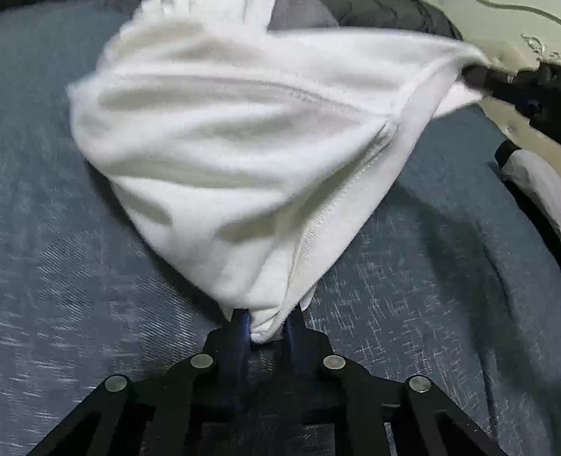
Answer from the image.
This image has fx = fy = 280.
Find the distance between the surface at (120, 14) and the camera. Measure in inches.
~14.0 in
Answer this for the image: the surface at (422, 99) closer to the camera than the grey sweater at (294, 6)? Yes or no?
yes
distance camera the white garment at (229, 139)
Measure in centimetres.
~10.2 cm
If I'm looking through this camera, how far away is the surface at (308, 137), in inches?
~3.9 in
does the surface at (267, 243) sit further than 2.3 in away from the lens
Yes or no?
yes
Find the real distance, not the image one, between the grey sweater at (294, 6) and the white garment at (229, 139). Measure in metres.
~0.383 m
